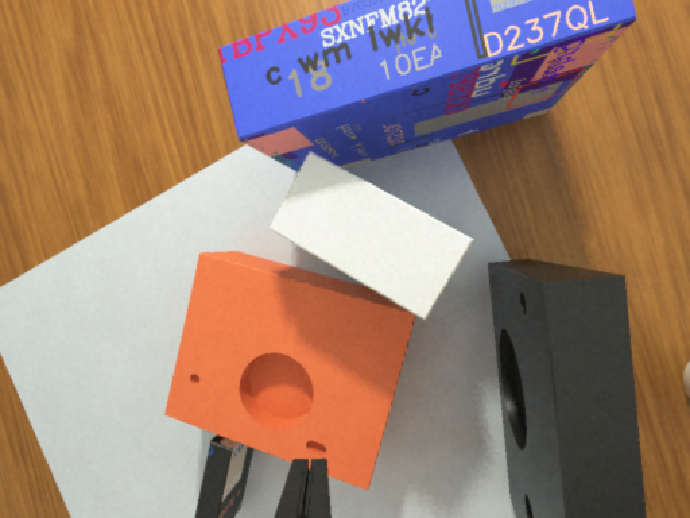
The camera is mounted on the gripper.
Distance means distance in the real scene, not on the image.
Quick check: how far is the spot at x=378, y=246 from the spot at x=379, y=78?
5.9 centimeters.
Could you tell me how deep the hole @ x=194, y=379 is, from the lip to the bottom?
0.4 centimeters.
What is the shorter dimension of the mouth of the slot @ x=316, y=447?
0.5 centimeters.
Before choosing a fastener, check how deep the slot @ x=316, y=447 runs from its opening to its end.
0.5 centimeters.
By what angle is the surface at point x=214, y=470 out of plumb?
90°.
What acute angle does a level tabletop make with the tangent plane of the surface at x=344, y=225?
0°.
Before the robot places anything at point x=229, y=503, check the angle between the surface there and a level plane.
90°.
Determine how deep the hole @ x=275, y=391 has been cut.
1.3 centimeters.
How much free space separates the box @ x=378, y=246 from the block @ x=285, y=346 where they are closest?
0.5 centimeters.
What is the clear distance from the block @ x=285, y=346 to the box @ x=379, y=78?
5.3 centimeters.
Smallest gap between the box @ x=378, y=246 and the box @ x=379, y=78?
0.6 centimeters.
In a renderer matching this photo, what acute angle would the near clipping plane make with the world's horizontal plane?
11°.
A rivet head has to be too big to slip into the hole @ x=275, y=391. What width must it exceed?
3.9 centimeters.
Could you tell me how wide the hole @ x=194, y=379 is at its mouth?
0.6 centimeters.
